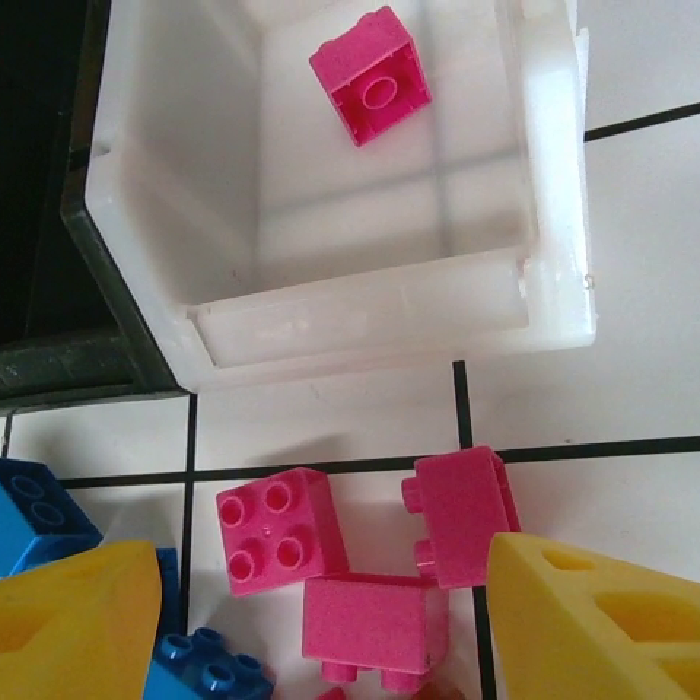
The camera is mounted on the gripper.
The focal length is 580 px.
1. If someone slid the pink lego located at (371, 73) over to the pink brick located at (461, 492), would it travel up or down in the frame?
down
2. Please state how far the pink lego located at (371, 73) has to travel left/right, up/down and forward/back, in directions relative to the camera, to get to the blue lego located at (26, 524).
left 11.7 centimetres, then down 15.2 centimetres, then forward 0.3 centimetres
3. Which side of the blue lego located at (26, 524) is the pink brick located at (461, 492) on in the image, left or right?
right
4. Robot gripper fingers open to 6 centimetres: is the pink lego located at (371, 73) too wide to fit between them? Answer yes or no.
no
